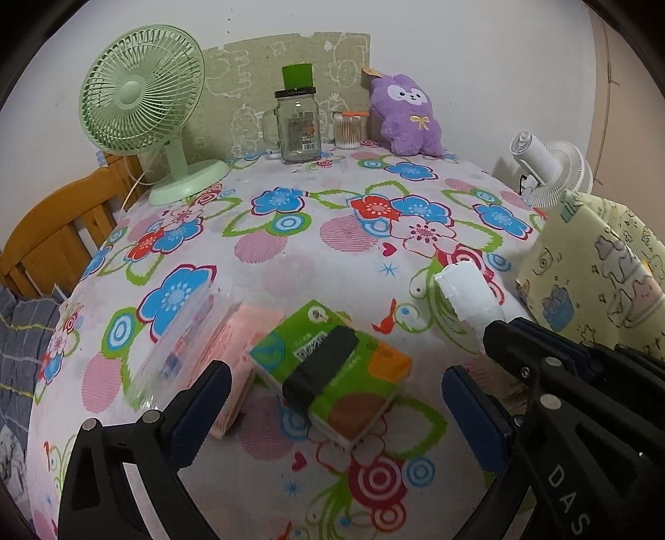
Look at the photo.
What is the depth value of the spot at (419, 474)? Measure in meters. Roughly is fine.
I'd estimate 0.10m.
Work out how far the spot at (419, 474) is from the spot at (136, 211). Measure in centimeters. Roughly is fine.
Roughly 55cm.
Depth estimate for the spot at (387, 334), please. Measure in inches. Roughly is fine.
Estimated at 6in.
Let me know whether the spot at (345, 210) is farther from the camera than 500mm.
no
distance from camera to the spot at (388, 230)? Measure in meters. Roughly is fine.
About 0.25m from the camera.
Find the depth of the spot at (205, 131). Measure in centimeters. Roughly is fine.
It's 44cm away.
